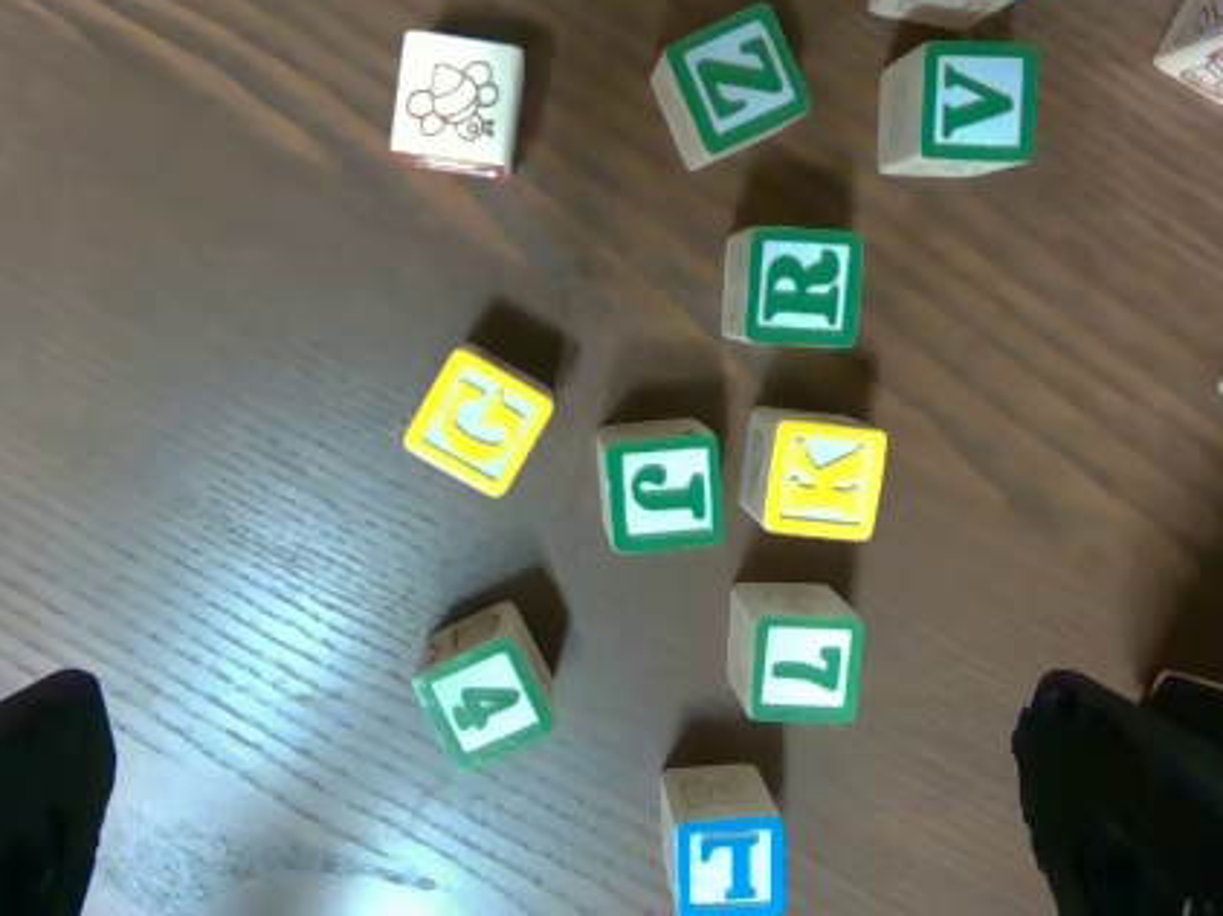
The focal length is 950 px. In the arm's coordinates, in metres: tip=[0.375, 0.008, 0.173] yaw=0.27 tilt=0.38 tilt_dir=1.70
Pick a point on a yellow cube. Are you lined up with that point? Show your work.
Yellow cube: pixel (482, 413)
Where the gripper would land: (520, 477)
Offset right in the image ≈ -0.010 m
Offset up in the image ≈ 0.016 m
Image right, in the arm's axes = (cos(yaw), sin(yaw)) = (cos(0.27), sin(0.27)) = (0.964, 0.267)
Image up, in the arm's axes = (-sin(yaw), cos(yaw)) = (-0.267, 0.964)
Move = offset right × image right + offset up × image up = -0.010 × (0.964, 0.267) + 0.016 × (-0.267, 0.964) = (-0.014, 0.013) m
New position = tip + move = (0.375, 0.008) + (-0.014, 0.013) = (0.361, 0.021) m
Length of the move = √((-0.014)² + 0.013²) = 0.019 m
Lined up (within 0.02 m)? 0.019 < 0.02, so yes
